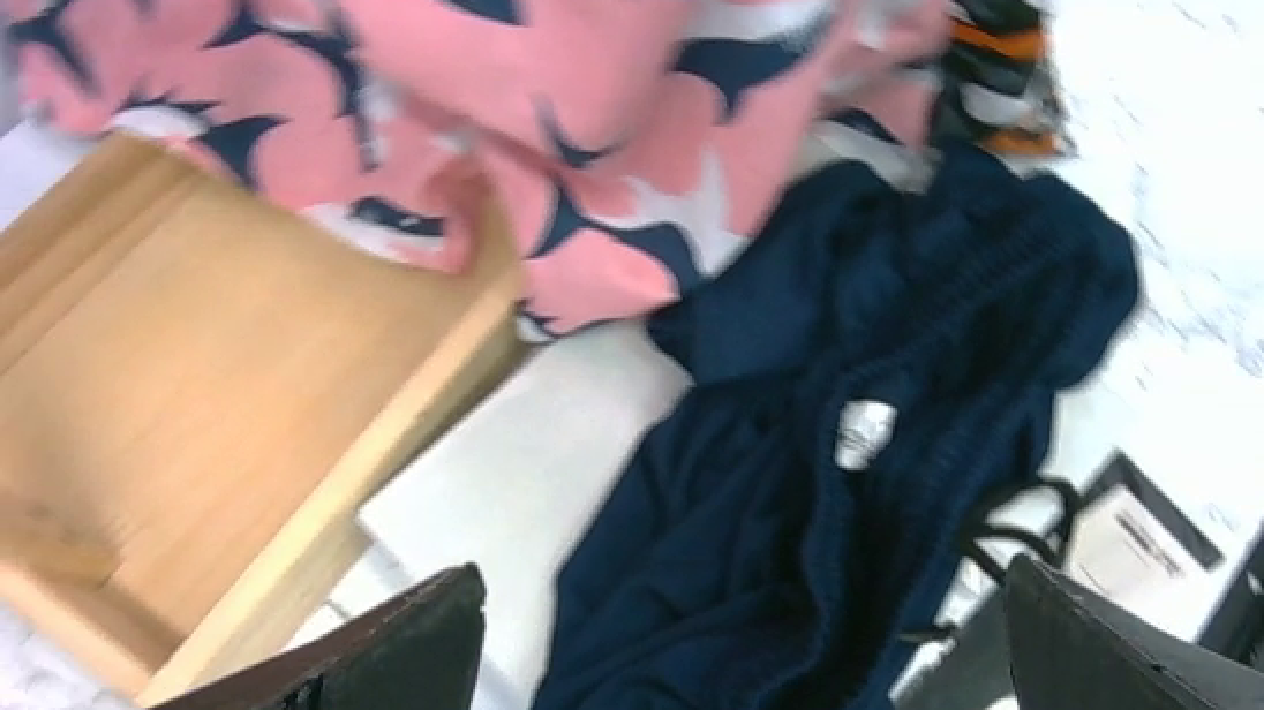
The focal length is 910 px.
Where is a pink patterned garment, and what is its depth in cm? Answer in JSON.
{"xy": [617, 74], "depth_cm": 29.0}
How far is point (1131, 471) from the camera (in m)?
0.464
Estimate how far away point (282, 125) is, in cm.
49.6
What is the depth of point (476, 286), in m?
0.495
